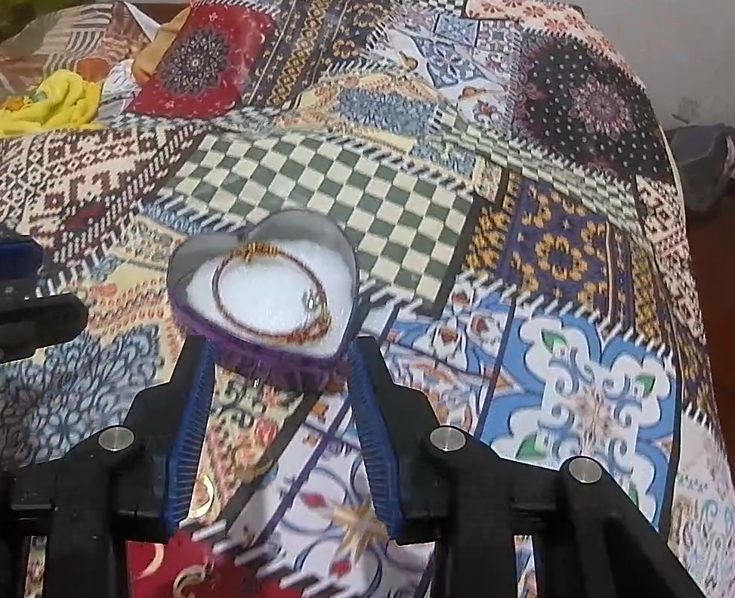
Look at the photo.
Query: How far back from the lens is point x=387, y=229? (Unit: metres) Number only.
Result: 0.305
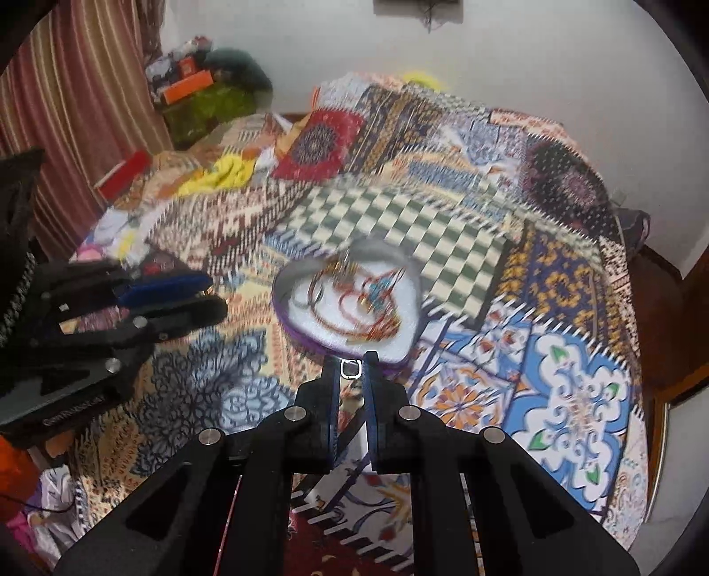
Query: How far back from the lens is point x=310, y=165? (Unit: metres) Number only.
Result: 0.524
